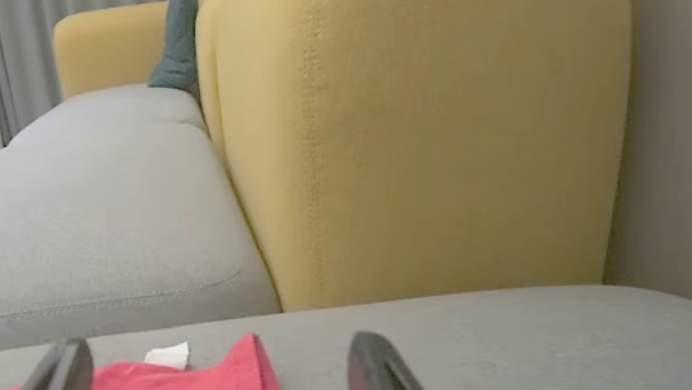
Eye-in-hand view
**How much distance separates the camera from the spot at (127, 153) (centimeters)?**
It's about 118.4 centimeters away.

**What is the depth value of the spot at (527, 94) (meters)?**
Approximately 0.595 meters.

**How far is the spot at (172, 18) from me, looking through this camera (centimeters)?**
243.8 centimeters, roughly.

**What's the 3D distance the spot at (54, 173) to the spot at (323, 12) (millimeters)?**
Approximately 681 millimeters.

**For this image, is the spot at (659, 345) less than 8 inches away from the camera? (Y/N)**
N

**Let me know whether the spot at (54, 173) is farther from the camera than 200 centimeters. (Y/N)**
N

